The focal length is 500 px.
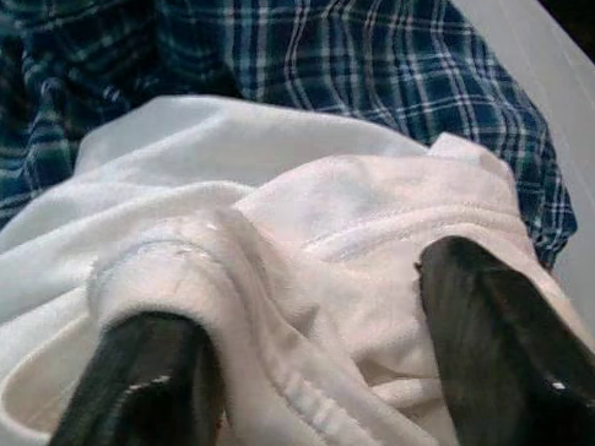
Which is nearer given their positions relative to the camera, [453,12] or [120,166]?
[120,166]

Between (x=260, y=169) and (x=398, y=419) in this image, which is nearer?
(x=398, y=419)

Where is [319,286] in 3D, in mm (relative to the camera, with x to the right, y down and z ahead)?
(4, 13, 100)

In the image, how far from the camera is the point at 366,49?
19.4cm

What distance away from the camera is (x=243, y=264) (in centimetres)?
8.0

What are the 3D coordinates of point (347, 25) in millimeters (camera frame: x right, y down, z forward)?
(19, -73, 187)

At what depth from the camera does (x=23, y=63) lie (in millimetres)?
175

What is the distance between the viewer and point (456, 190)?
131 mm

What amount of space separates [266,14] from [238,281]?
0.125 m

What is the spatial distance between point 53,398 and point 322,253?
0.059 m

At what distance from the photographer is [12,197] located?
153 millimetres

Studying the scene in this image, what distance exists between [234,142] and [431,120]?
86 millimetres

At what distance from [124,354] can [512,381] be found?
0.051m

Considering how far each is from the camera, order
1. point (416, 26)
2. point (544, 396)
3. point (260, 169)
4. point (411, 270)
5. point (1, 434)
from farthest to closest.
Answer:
point (416, 26) > point (260, 169) > point (411, 270) > point (1, 434) > point (544, 396)

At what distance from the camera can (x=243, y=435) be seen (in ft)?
0.252

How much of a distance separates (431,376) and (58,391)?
0.230ft

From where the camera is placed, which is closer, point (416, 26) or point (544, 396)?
point (544, 396)

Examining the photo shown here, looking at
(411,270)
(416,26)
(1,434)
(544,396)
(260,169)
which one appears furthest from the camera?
(416,26)

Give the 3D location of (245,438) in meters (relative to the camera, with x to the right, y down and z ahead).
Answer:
(-0.008, 0.034, 0.077)

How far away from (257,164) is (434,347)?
0.074 meters

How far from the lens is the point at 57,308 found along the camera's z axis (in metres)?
0.100

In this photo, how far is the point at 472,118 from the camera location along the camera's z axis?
19.2 centimetres

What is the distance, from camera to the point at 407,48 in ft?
0.667
